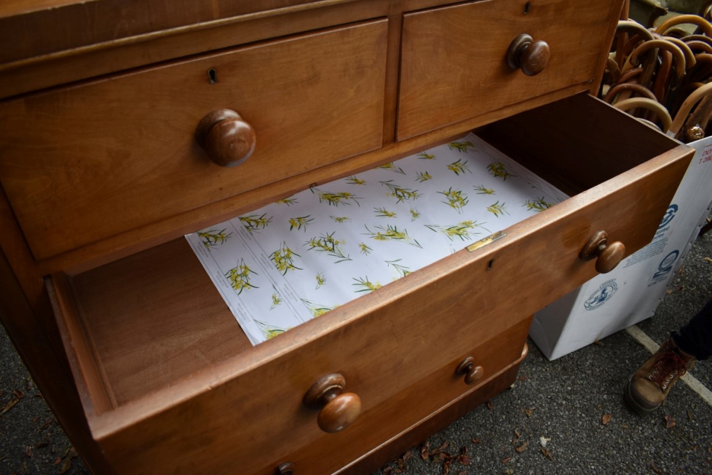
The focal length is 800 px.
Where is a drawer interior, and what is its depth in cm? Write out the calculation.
Location: (199, 329)
Endpoints: (70, 349), (668, 140)
Apparent span = √((668 − 70)² + (349 − 140)²) = 633 px
Real span ≈ 93.0 cm
Depth = focal length × real span ÷ apparent span = 800 × 93.0 ÷ 633 = 117.5 cm
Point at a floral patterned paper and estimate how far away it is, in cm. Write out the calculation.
Location: (362, 231)
Endpoints: (217, 285), (530, 173)
Apparent span = √((530 − 217)² + (285 − 173)²) = 332 px
Real span ≈ 54.7 cm
Depth = focal length × real span ÷ apparent span = 800 × 54.7 ÷ 332 = 131.8 cm
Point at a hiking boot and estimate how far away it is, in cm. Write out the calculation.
Location: (657, 377)
Endpoints: (631, 407), (681, 349)
Apparent span = √((681 − 631)² + (407 − 349)²) = 77 px
Real span ≈ 15.5 cm
Depth = focal length × real span ÷ apparent span = 800 × 15.5 ÷ 77 = 161.0 cm
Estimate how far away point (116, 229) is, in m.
1.005
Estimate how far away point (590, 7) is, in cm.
122.7
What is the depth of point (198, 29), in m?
0.928
